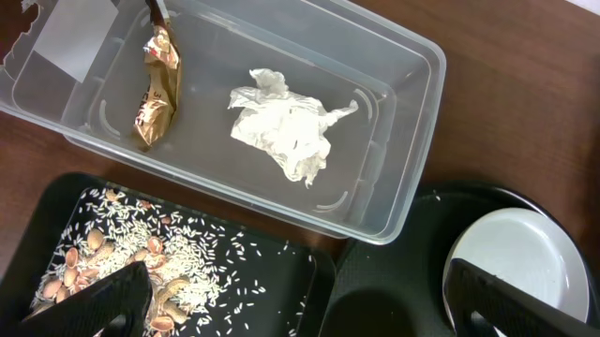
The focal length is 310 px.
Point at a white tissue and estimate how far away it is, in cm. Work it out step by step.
Pixel: (284, 121)
Edges: (231, 91), (330, 145)
Size in pixels = sqrt((330 - 231)^2 + (145 - 91)^2) = 113 px
Actual size: about 11.2 cm
Distance = focal length * actual size / size in pixels = 310 * 11.2 / 113 = 30.7 cm
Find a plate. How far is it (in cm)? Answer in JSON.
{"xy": [513, 243], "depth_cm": 37.3}
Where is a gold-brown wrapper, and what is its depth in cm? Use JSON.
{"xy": [157, 112], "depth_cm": 29.0}
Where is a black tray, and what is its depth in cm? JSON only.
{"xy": [296, 276], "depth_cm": 32.7}
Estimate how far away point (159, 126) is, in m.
0.293
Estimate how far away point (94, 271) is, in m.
0.291
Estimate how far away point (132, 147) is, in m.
0.308
